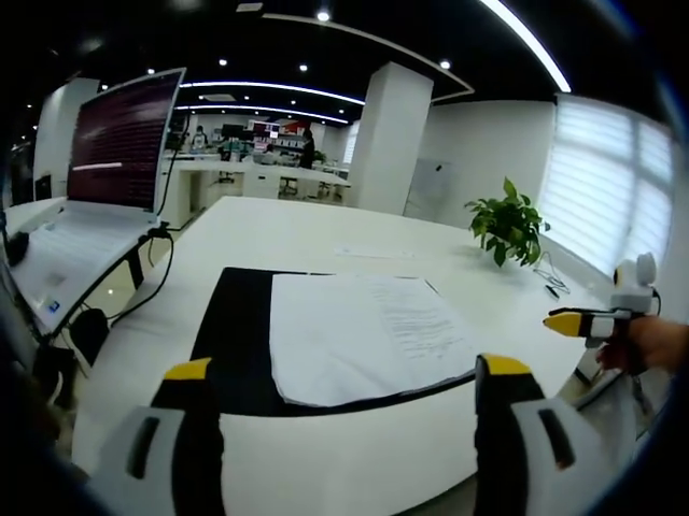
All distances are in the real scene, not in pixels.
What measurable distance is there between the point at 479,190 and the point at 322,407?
123.66 inches

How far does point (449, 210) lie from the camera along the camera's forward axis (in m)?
3.076

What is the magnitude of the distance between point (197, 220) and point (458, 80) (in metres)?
3.483

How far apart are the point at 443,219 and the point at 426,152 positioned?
1.364 m

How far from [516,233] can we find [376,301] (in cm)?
65.7

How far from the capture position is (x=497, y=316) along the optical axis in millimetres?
468

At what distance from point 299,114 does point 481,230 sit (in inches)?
266.23

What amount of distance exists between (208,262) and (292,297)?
21.9cm

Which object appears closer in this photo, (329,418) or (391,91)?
(329,418)

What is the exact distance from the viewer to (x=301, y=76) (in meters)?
3.572

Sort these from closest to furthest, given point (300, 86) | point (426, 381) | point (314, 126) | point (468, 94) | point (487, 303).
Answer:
1. point (426, 381)
2. point (487, 303)
3. point (468, 94)
4. point (300, 86)
5. point (314, 126)

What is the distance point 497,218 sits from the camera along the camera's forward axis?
795 millimetres

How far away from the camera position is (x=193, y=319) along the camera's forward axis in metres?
0.282

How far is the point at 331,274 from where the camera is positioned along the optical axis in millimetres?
505

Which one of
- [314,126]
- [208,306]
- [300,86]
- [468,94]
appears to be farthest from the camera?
[314,126]

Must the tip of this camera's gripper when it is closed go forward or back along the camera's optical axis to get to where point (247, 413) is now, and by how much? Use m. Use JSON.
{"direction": "forward", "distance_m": 0.070}

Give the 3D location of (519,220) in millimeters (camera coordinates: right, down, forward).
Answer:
(716, -154, 734)

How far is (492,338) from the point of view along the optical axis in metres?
0.385

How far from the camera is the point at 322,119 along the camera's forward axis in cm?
598.5

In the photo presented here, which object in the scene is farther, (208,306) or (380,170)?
(380,170)

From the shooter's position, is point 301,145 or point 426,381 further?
point 301,145

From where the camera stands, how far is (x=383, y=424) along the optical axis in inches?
8.16

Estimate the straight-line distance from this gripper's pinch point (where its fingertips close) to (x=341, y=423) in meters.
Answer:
0.152

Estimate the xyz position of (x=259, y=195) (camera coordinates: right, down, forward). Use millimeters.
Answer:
(-910, -659, 2187)

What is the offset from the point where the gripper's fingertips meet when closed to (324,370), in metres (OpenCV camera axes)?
(-0.032, 0.085, 0.148)

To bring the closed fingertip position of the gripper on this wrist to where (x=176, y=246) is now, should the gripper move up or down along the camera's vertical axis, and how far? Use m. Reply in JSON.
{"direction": "up", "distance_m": 0.087}

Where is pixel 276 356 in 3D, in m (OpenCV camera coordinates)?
(-0.094, 0.130, 0.269)
